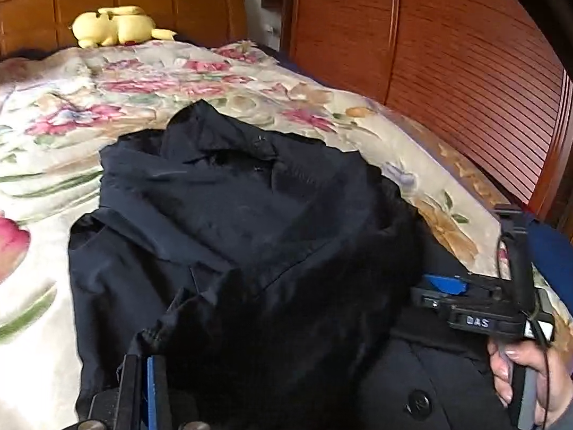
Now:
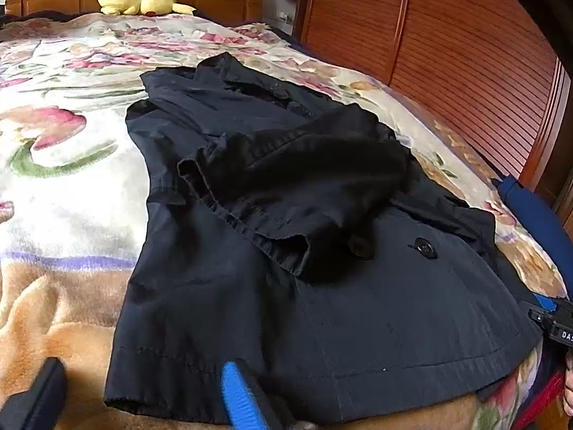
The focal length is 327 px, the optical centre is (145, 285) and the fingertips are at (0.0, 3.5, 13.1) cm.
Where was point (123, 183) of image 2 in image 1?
[55, 367]
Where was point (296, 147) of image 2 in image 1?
[268, 300]
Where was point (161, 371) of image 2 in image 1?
out of view
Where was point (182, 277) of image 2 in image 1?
out of view
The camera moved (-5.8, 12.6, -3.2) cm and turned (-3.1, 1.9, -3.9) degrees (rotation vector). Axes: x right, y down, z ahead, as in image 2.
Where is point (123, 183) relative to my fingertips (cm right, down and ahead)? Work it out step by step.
Same point in image 1: (55, 367)
Lens distortion: small
With the camera's turn undone = (55, 367) rotated by (3.1, -1.9, 3.9) degrees = (40, 343)
Shift in y = 343 - 183 = 160 px
Pixels from centre = 343 - 285 = 58 px
Depth = (focal length · move down - pixels from centre · move ahead) / shift = (327 · 12.6 - 58 · (-3.2)) / 160 = (4120.2 - (-185.6)) / 160 = 4305.8 / 160 = 26.9 cm
Right of the camera ≈ -1.9 cm
Down from the camera ≈ -8.7 cm
From the fingertips = (right, down, depth) - fingertips = (-1.9, -8.7, 26.9) - (0.0, 3.5, 13.1) = (-1.9, -12.2, 13.8) cm
Would the fingertips close on that exact spot? no
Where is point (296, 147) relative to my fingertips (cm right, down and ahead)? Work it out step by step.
Same point in image 1: (268, 300)
Lens distortion: too large to triangulate
Depth ≈ 22.1 cm
Right of the camera ≈ 11.9 cm
Down from the camera ≈ -10.9 cm
From the fingertips = (right, down, depth) - fingertips = (11.9, -10.9, 22.1) - (0.0, 3.5, 13.1) = (11.9, -14.4, 9.0) cm
Would the fingertips close on that exact spot? no
